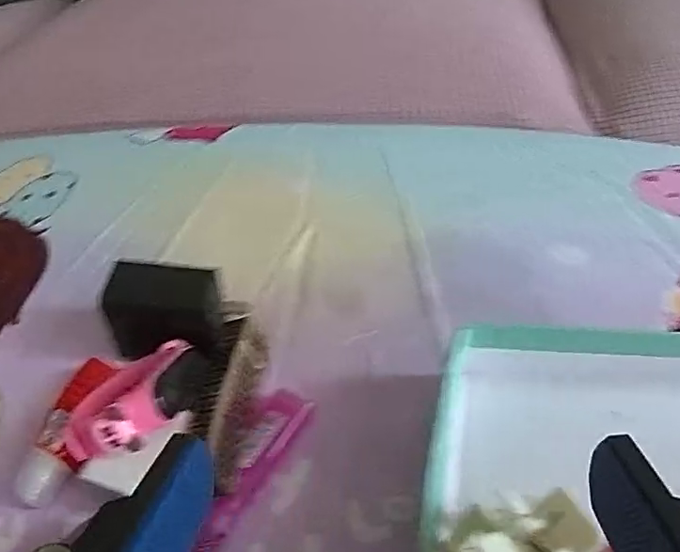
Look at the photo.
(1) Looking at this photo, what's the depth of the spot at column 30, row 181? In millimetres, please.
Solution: 392
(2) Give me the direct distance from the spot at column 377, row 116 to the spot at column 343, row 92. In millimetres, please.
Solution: 44
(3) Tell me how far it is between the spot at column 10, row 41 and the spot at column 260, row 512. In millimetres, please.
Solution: 869
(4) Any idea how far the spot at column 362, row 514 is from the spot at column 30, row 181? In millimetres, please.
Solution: 348
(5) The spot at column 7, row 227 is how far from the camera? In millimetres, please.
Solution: 353
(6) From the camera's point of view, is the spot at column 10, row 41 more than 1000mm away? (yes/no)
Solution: no
